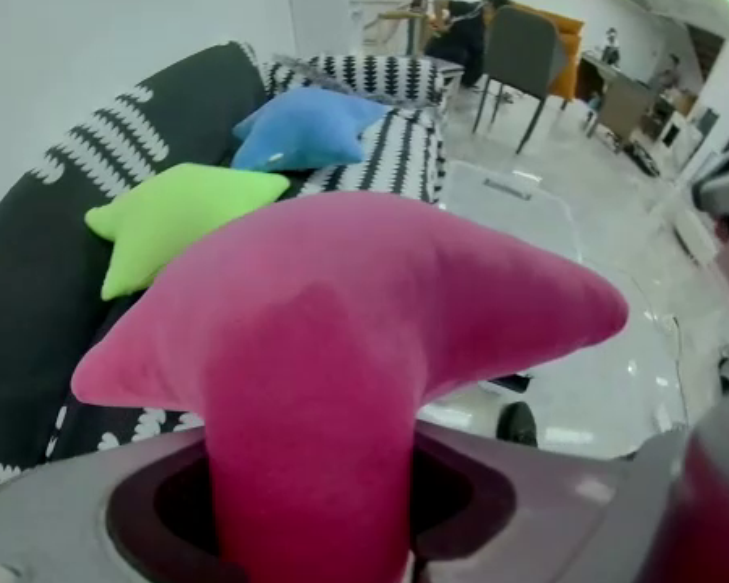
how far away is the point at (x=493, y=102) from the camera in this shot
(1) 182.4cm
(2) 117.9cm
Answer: (1)
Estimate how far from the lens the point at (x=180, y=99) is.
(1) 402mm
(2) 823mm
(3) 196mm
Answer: (1)
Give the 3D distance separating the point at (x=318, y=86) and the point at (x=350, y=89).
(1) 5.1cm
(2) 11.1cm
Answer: (2)
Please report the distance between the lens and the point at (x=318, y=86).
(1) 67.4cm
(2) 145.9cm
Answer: (1)
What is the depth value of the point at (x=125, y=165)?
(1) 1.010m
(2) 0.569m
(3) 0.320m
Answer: (3)
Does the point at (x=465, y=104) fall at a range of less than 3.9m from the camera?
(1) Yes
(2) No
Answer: (1)
